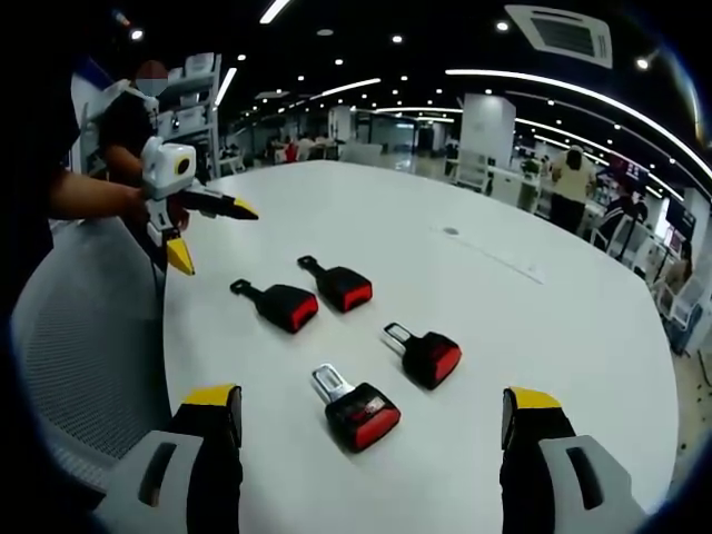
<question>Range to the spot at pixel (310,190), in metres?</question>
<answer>0.853</answer>
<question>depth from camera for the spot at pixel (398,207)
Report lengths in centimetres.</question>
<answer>70.3</answer>
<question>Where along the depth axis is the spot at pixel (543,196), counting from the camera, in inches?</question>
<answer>89.5</answer>
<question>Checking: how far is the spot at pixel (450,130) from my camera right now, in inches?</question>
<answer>189.6</answer>
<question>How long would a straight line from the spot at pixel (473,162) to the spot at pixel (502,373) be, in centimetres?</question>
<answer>352.8</answer>
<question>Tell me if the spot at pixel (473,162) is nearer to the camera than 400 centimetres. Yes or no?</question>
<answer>Yes</answer>
